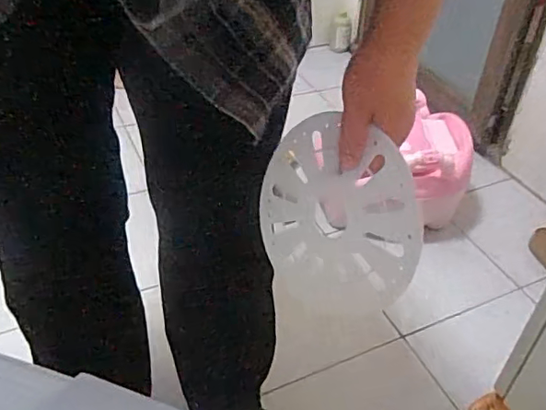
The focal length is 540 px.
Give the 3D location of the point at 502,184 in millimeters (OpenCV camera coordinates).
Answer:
(617, -54, 1423)

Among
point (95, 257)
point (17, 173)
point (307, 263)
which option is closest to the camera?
point (307, 263)

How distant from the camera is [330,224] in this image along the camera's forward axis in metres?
0.484

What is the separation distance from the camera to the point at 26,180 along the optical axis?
572 mm

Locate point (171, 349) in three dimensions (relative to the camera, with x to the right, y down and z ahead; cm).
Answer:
(-14.4, 20.9, 79.1)

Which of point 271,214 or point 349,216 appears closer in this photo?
point 349,216

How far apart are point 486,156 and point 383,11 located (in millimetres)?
1170

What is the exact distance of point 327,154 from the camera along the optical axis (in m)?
0.486

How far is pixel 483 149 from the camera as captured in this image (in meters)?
1.475

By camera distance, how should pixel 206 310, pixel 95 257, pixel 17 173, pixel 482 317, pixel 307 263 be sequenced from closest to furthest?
pixel 307 263 < pixel 17 173 < pixel 95 257 < pixel 206 310 < pixel 482 317

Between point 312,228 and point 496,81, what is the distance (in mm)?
1105

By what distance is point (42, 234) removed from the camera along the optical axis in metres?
0.603

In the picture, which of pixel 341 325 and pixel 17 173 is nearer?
pixel 17 173

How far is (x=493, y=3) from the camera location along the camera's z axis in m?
1.350

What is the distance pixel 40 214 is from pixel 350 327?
1.980 feet

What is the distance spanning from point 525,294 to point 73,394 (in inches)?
39.91

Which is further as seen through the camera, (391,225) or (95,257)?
(95,257)

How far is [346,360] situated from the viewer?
0.961m

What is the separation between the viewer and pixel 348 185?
0.468 meters

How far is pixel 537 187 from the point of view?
51.24 inches

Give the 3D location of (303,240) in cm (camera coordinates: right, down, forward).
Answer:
(3.0, 3.3, 50.8)

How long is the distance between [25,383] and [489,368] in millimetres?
904

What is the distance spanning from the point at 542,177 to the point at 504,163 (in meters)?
0.163
